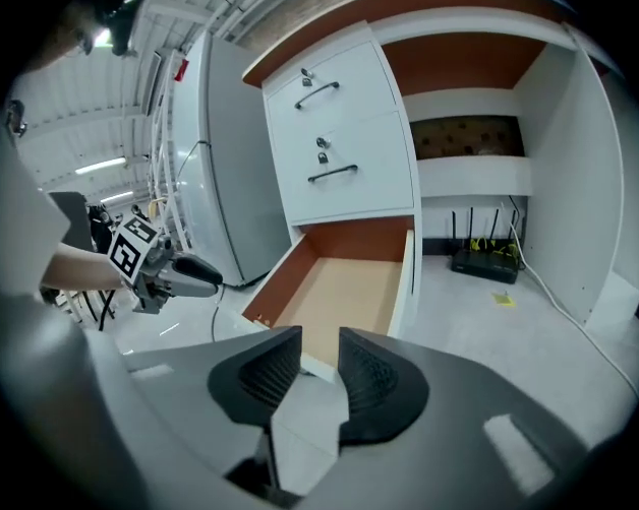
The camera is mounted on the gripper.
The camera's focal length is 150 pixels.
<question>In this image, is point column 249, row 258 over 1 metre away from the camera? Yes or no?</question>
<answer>No.</answer>
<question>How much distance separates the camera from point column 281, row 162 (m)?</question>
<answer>Around 0.350 metres.</answer>
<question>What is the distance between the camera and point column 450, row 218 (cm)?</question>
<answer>I'd say 54.5 centimetres.</answer>
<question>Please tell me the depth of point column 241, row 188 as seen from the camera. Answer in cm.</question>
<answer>That's 62.6 centimetres.</answer>
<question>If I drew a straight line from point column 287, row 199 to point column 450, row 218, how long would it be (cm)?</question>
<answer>Looks like 68.2 centimetres.</answer>
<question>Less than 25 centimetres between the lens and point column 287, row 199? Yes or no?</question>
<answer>No.</answer>
